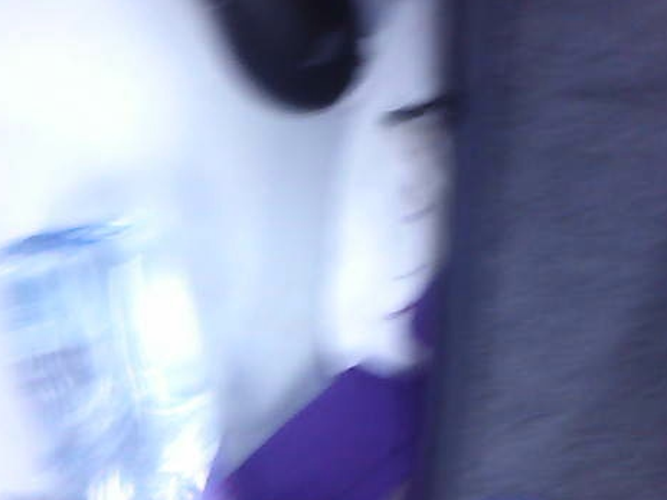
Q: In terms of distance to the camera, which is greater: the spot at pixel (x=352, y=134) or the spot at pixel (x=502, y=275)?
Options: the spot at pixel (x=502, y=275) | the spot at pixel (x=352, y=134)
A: the spot at pixel (x=352, y=134)
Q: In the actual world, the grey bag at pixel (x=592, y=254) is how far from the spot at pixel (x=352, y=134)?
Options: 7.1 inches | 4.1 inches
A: 4.1 inches
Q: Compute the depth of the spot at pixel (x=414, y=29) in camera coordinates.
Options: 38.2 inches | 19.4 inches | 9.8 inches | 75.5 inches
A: 9.8 inches
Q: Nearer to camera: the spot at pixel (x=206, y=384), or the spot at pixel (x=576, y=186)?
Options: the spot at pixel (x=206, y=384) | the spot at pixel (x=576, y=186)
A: the spot at pixel (x=576, y=186)
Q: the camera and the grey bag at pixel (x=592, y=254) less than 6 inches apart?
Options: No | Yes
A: No
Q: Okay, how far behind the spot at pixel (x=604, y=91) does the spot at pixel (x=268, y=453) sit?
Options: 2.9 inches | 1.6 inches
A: 1.6 inches
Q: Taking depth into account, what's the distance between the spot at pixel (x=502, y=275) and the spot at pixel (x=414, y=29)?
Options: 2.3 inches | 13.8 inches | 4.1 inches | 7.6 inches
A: 4.1 inches
